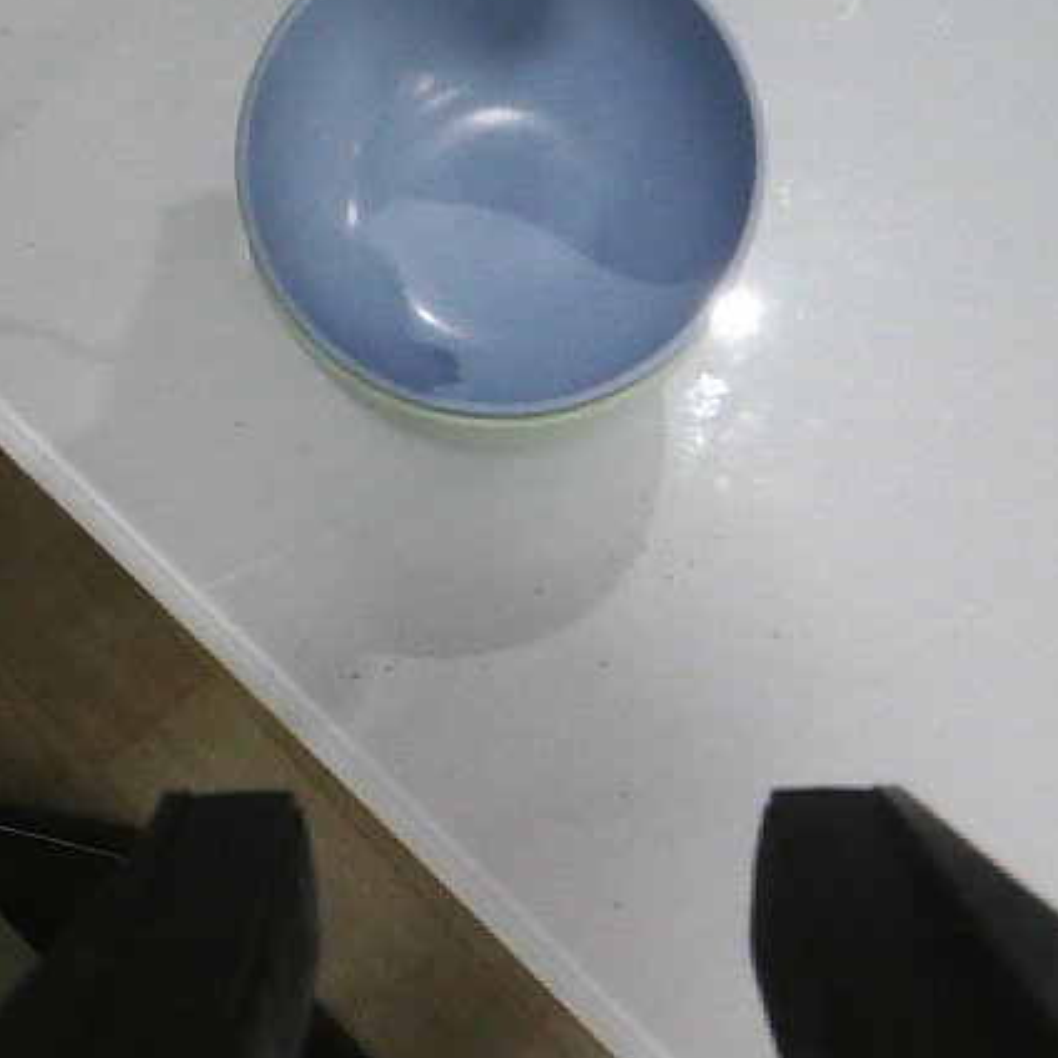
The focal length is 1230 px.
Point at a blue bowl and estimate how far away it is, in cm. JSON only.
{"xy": [500, 180], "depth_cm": 37.4}
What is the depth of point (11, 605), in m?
1.168
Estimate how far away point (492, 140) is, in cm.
37.1
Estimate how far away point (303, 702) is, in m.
0.346
